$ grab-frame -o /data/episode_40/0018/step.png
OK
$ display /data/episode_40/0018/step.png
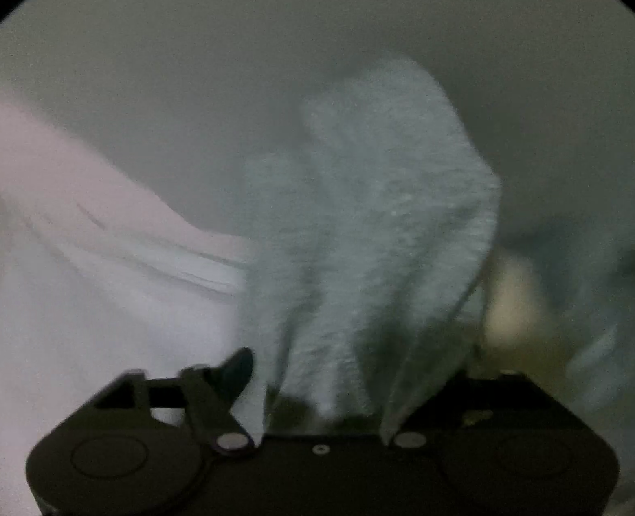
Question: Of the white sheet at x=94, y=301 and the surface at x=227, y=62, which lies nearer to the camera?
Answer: surface at x=227, y=62

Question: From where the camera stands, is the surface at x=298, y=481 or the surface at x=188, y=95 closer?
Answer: surface at x=298, y=481

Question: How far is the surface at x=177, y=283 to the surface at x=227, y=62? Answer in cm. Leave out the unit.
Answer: 53.2

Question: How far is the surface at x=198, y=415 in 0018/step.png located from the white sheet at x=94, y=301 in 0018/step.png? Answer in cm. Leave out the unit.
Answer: 71.0

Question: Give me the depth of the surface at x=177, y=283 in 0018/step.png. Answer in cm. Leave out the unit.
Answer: 62.1

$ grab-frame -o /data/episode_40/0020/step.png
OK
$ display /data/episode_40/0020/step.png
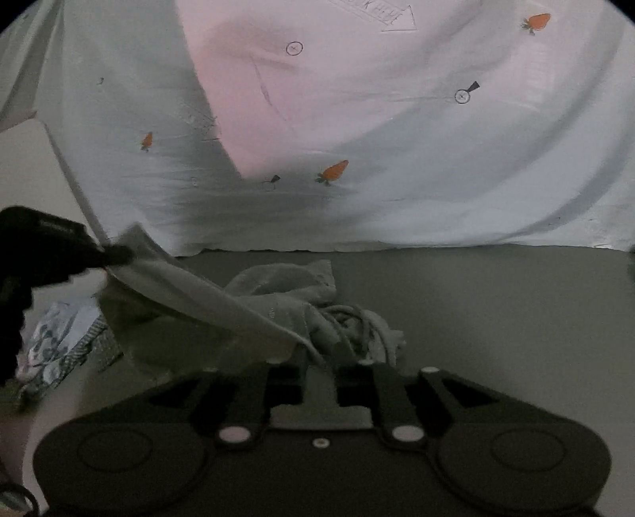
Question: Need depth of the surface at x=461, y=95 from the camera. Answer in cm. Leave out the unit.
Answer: 36.1

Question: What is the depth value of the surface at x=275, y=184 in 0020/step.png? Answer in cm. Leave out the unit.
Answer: 53.9

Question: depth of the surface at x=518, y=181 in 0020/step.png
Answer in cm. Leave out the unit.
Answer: 40.7

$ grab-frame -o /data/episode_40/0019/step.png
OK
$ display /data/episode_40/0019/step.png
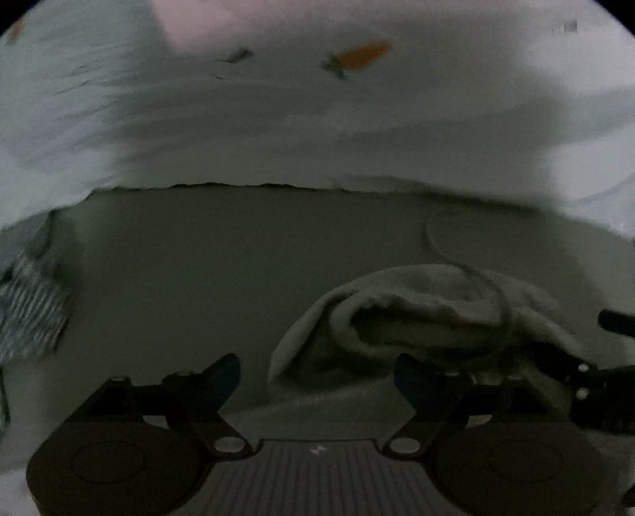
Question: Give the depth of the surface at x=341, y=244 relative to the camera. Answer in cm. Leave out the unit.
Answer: 23.8

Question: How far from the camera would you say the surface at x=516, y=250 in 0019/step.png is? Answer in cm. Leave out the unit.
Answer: 23.1

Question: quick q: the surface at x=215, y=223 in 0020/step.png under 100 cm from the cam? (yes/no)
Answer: yes

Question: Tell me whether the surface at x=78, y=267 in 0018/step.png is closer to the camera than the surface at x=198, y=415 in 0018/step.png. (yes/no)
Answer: no

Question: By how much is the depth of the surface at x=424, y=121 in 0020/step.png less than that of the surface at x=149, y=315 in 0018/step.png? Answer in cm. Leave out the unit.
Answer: 18.7

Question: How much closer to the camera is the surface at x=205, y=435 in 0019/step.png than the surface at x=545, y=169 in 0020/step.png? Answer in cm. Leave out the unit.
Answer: 31.4

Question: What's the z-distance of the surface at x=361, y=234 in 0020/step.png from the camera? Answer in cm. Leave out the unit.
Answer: 55.5

